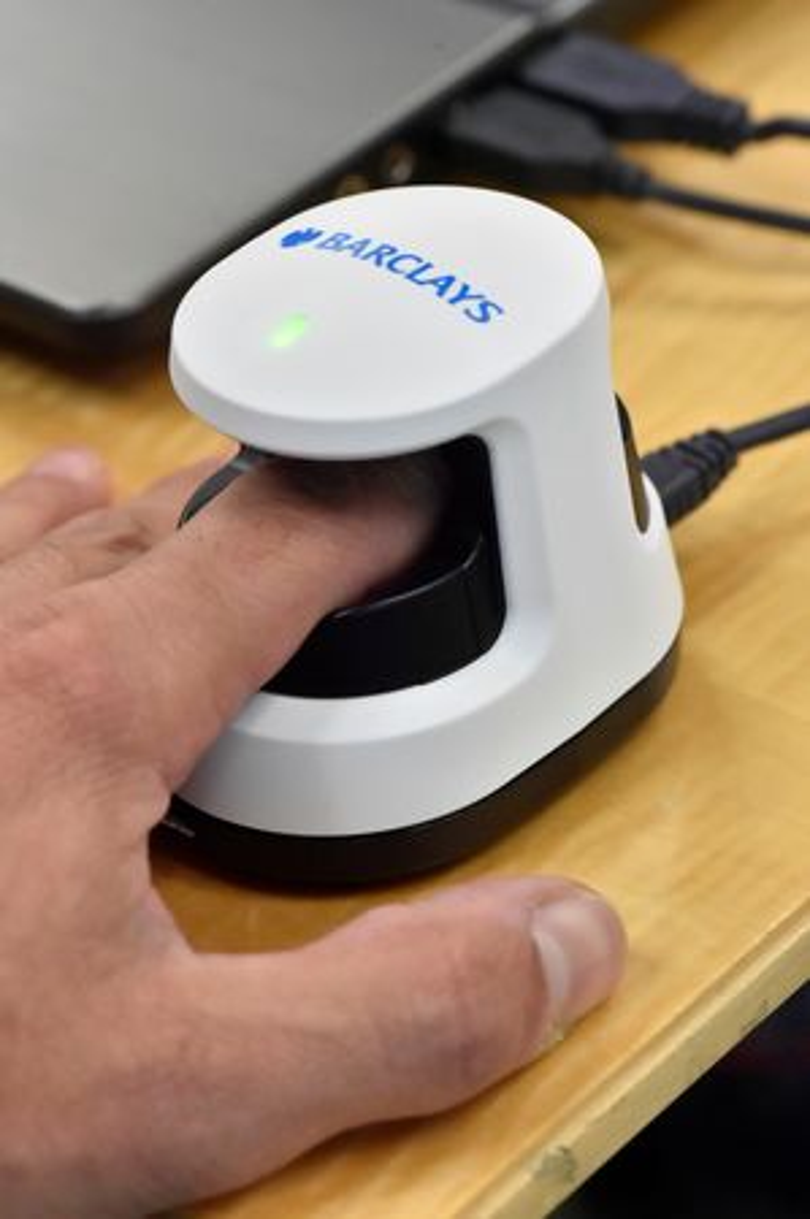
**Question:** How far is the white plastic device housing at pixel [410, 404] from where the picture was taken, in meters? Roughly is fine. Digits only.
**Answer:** 0.45

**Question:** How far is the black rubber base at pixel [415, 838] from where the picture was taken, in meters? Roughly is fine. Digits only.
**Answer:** 0.47

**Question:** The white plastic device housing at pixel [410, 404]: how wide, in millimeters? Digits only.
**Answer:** 64

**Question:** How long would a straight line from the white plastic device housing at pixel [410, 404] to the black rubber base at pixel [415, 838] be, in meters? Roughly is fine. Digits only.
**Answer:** 0.06

